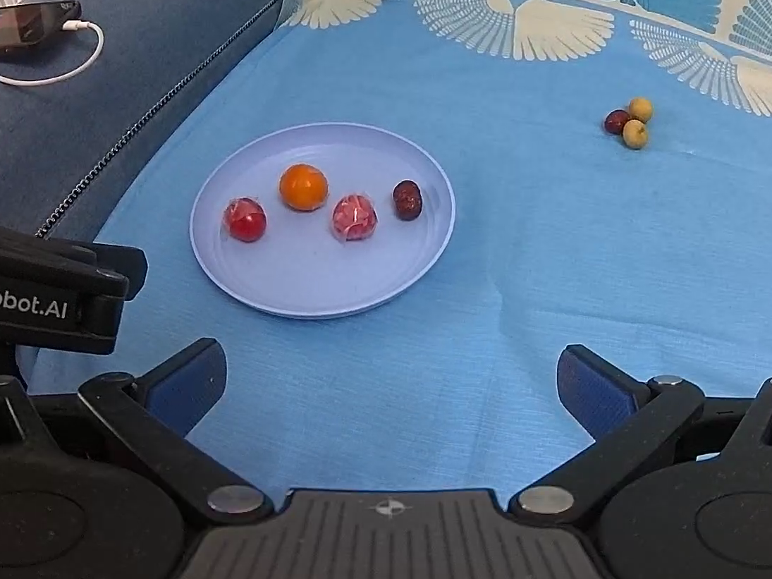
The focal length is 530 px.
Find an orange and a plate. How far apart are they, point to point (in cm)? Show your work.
Orange: at (300, 185), depth ≈ 40.5 cm
Plate: at (297, 271), depth ≈ 37.8 cm
Offset across the image ≈ 6.4 cm
Depth offset = 40.5 − 37.8 = 2.7 cm
Total distance = √(offset across the image² + depth offset²) = √(6.4² + 2.7²) = 6.9 cm
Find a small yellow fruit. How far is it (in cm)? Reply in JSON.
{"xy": [634, 133], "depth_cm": 46.5}
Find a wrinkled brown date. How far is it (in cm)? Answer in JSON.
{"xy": [406, 194], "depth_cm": 40.7}
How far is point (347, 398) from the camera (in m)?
0.313
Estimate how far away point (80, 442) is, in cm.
7.5
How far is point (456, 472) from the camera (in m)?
0.279
